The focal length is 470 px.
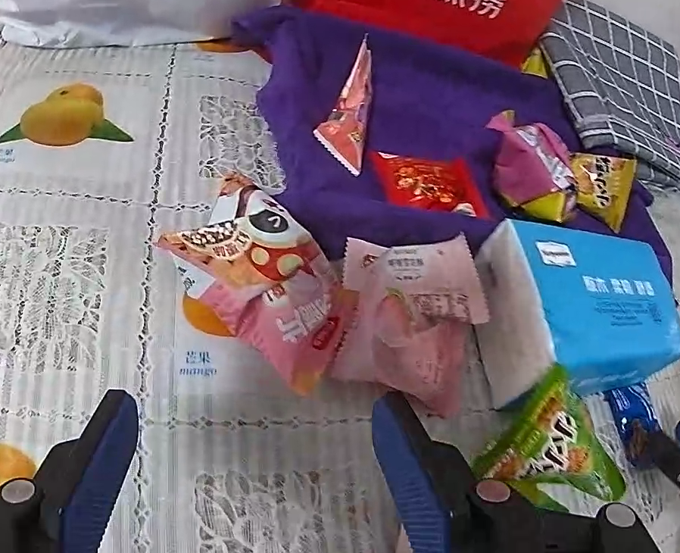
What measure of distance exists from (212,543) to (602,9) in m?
0.683

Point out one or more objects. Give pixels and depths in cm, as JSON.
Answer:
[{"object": "fruit-print tablecloth", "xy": [51, 285], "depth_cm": 19.5}, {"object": "folded grey checked cloth", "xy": [627, 88], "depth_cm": 46.7}, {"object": "purple cloth", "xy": [415, 103], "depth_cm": 36.3}]

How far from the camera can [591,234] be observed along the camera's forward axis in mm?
263

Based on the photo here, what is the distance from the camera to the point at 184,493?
0.564 ft

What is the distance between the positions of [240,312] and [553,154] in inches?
8.80

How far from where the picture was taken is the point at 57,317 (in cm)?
18.9

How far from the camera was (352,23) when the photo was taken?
1.142ft

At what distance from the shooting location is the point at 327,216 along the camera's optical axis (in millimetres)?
233

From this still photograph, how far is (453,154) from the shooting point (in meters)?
0.343

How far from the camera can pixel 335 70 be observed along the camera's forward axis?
35.1cm

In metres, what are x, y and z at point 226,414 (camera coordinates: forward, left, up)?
(0.196, 0.049, -0.062)

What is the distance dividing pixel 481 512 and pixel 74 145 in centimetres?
27.7

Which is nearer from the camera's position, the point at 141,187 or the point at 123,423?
the point at 123,423

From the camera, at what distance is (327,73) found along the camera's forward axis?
34.7cm

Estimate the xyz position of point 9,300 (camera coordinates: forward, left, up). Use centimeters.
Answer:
(18.3, 15.8, -1.2)

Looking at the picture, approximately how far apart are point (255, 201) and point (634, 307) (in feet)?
0.748

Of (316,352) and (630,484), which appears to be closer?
(316,352)

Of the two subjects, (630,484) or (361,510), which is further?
(630,484)
